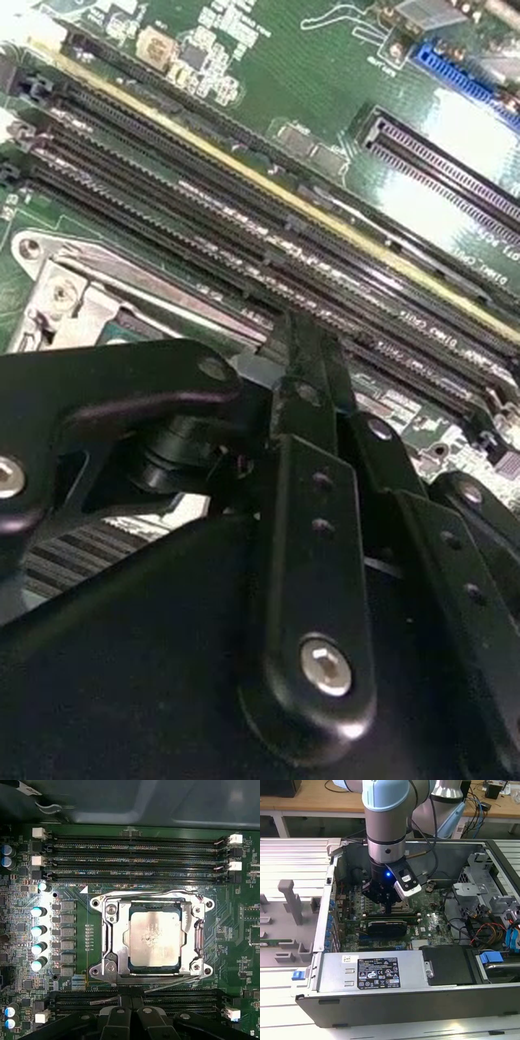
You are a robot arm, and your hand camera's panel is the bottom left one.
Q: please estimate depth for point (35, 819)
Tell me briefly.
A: 163 mm or so.
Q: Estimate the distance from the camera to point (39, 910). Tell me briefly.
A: Looks like 160 mm.
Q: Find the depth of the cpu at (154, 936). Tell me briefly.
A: Depth: 172 mm.
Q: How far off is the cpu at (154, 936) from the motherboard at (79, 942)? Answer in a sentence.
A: It comes to 61 mm.
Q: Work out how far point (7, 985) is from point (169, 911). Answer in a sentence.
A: I get 143 mm.
